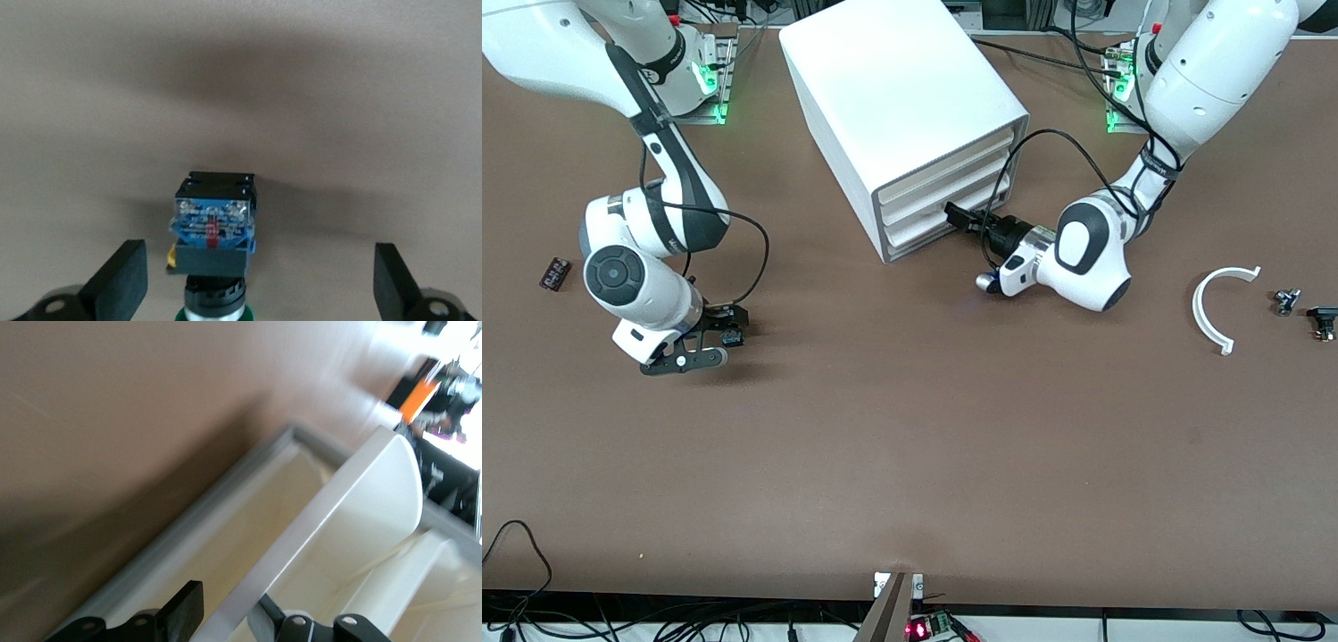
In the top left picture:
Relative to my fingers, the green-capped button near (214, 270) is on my left.
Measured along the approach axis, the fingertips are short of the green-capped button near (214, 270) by 0.5 centimetres.
